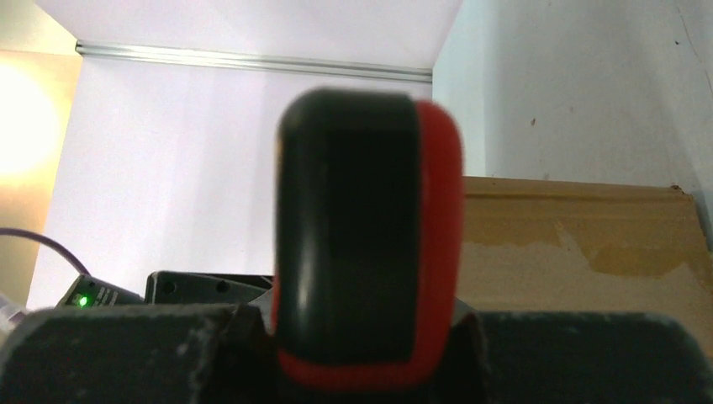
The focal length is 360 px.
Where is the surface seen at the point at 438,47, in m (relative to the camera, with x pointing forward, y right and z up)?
(0.867, 0.189, 0.372)

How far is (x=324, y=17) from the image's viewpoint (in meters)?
0.797

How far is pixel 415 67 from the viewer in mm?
960

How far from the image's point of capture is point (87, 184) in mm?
896

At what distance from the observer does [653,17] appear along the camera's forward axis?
245 mm

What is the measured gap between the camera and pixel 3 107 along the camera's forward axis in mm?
1204

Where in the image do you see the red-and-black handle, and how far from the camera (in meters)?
[366,236], 0.046 meters

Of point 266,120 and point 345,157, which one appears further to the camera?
point 266,120

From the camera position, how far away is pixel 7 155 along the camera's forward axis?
1183 millimetres

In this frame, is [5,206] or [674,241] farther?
[5,206]

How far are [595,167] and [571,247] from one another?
14.9 cm

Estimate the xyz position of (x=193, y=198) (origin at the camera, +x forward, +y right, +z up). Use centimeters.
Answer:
(90.8, -41.8, 1.1)

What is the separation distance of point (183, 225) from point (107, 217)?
18.9cm

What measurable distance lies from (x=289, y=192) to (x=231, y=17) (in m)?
0.910

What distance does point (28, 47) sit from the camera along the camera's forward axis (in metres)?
1.212

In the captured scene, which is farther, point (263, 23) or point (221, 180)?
point (221, 180)

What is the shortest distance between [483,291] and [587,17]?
289mm

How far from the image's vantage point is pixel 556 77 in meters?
0.361
